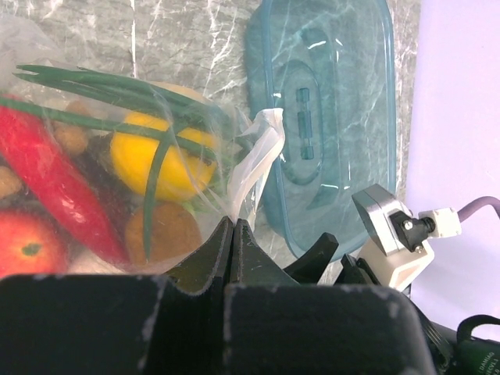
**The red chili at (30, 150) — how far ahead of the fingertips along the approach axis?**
0.071 metres

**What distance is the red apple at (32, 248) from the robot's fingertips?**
0.158 metres

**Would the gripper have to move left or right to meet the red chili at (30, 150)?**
left

